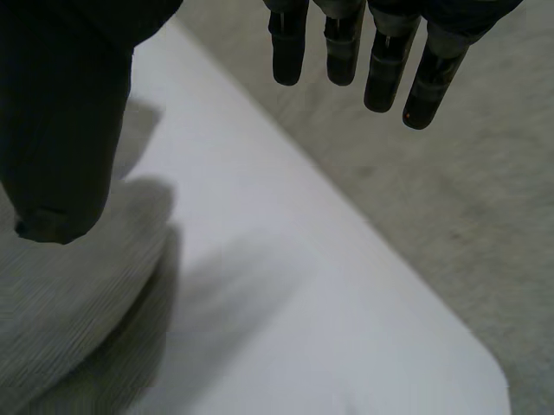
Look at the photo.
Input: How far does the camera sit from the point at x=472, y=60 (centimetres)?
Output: 54.5 centimetres
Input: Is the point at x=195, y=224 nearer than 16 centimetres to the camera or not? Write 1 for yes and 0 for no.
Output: 0
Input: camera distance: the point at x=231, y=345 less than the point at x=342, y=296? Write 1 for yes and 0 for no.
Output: 1
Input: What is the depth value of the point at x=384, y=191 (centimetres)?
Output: 66.5 centimetres
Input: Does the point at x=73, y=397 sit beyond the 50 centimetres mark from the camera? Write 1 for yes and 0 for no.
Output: 0
